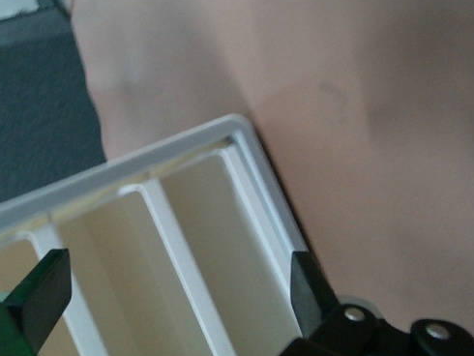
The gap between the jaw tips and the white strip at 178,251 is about 7.1 cm.
